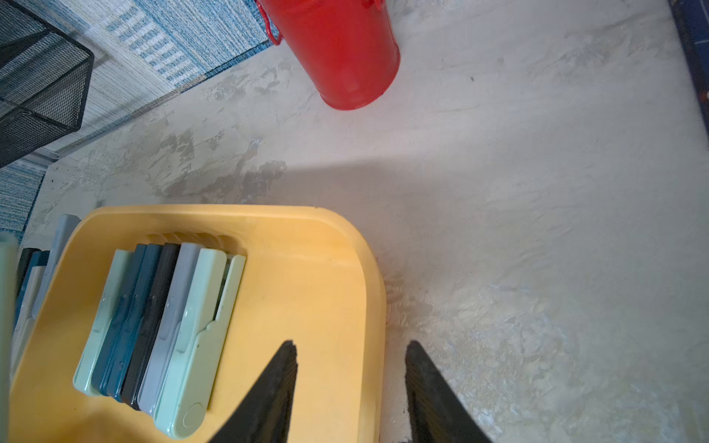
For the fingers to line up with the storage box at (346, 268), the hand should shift 0.005 meters left.
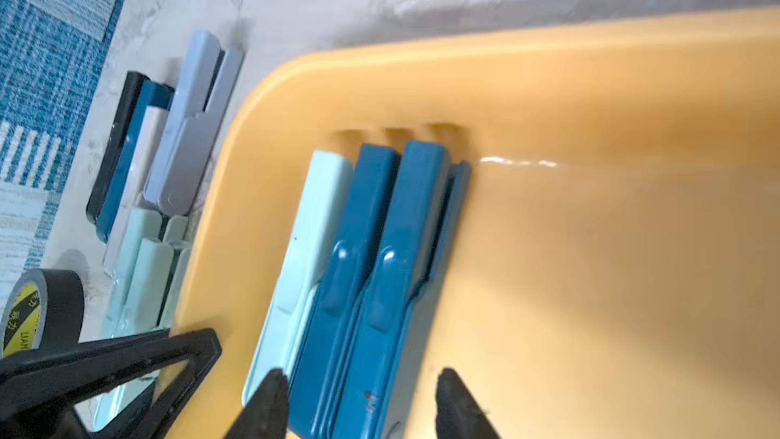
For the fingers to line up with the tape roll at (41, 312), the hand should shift 0.308 meters left.
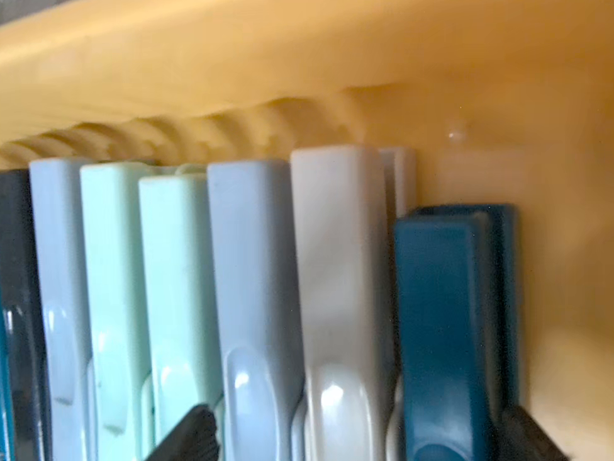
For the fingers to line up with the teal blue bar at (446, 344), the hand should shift 0.018 meters right.
